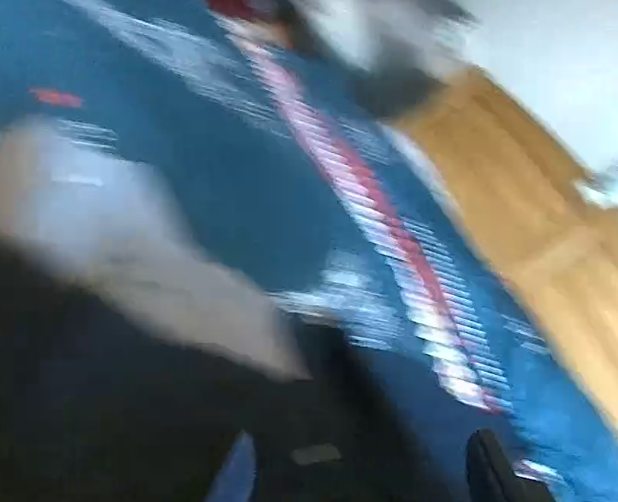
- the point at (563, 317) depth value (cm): 111.9
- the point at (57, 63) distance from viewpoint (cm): 40.8
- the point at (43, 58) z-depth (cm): 39.3
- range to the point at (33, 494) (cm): 16.6
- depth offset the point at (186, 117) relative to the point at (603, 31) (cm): -76.5
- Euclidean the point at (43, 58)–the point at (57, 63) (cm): 1.8
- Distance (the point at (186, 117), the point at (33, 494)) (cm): 49.2
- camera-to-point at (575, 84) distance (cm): 135.5
